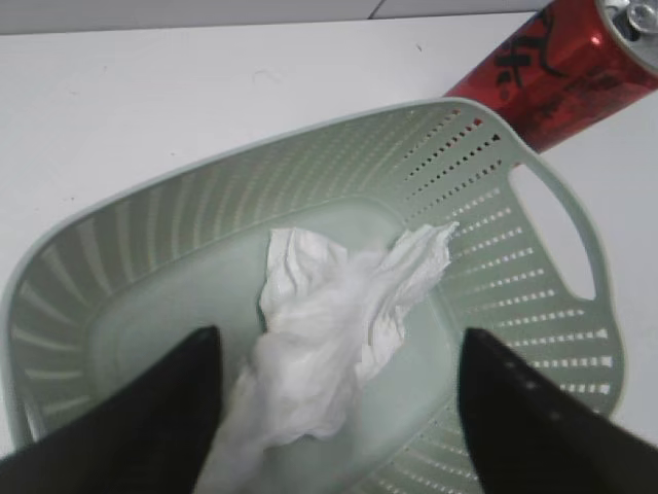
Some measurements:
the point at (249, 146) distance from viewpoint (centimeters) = 17
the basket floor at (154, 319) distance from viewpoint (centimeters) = 23
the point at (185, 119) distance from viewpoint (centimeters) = 28
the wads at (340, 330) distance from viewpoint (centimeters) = 24
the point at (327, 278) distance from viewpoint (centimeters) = 25
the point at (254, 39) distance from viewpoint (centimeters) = 31
